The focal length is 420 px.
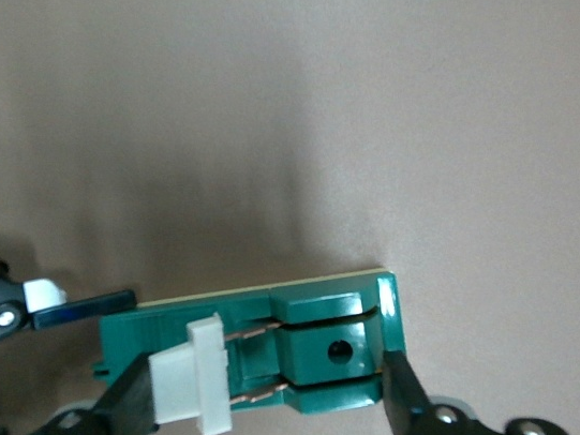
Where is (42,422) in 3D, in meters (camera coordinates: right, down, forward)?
(-0.112, 0.093, 0.187)

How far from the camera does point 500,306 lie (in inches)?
7.52

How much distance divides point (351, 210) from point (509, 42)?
0.110m

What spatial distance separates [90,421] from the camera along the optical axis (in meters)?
0.111

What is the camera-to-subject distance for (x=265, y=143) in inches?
7.53

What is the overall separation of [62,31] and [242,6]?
83 millimetres

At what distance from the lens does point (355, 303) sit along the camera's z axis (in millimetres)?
147

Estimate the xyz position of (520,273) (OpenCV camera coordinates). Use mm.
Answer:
(108, 26, 192)

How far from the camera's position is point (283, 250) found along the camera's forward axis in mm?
190

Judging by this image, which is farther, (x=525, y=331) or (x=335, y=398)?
(x=525, y=331)

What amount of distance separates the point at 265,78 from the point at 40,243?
127 mm

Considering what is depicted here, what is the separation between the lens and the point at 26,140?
18.9 cm

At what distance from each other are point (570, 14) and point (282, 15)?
0.452 feet

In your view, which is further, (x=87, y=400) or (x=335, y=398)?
(x=87, y=400)

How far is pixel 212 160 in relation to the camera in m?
0.191

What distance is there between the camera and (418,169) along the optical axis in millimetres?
192
